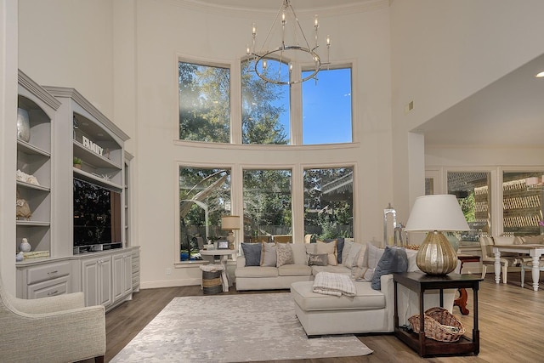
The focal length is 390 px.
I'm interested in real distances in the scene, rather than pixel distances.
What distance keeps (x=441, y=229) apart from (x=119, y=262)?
168 inches

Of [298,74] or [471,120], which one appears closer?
[471,120]

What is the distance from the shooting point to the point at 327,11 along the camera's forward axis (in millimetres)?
8070

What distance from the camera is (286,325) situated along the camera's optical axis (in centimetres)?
440

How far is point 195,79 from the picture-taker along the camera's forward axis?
311 inches

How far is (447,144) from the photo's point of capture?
8.37m

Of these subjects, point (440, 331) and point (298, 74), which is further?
point (298, 74)

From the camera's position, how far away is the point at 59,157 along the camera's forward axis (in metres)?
4.19

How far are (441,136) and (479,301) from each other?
3.18m

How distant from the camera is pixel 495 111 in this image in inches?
226

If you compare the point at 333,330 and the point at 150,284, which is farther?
the point at 150,284

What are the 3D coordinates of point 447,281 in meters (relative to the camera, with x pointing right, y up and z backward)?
(1.53, -0.87, -3.41)

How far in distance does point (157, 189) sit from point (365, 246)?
3.91 metres

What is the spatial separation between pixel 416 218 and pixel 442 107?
267 centimetres

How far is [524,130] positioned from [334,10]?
14.1ft

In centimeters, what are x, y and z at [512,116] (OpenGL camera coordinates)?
(375, 101, -610)

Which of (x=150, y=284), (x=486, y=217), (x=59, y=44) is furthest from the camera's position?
(x=486, y=217)

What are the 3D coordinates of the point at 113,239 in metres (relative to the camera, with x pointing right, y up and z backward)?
(-2.28, -0.83, -5.64)

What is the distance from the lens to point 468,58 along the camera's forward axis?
502 cm

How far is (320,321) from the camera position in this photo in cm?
388

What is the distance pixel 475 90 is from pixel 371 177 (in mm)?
3240

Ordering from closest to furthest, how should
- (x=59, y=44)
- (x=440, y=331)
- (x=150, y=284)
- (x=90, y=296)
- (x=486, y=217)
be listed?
1. (x=440, y=331)
2. (x=90, y=296)
3. (x=59, y=44)
4. (x=150, y=284)
5. (x=486, y=217)

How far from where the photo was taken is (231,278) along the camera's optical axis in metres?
7.46
